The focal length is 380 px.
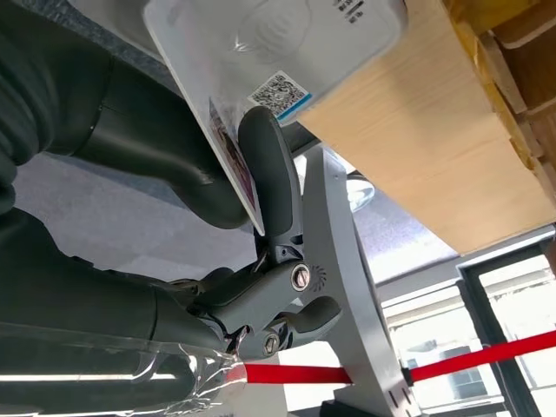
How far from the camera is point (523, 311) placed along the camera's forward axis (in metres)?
3.02

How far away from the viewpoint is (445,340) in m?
3.22

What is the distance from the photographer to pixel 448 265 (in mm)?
3110

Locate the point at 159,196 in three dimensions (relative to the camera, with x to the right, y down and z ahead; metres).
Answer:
(-0.510, -0.050, 1.605)

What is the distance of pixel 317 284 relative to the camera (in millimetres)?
1279

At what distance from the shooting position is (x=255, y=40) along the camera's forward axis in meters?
0.15

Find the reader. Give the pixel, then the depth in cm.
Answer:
(280, 43), 15.0 cm

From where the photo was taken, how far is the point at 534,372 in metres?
2.83

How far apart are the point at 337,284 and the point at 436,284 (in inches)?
87.68

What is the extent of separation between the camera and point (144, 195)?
1.58 metres

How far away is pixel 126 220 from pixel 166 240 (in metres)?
0.27

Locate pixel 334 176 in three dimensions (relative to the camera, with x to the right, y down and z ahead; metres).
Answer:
(0.212, -0.120, 1.424)

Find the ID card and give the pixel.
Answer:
(234, 162)

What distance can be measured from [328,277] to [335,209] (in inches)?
9.95

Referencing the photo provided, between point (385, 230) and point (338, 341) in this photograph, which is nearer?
point (338, 341)

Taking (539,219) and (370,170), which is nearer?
(370,170)

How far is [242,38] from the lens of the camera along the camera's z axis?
0.477 feet

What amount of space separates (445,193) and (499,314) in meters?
3.35

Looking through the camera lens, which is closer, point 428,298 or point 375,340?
point 375,340
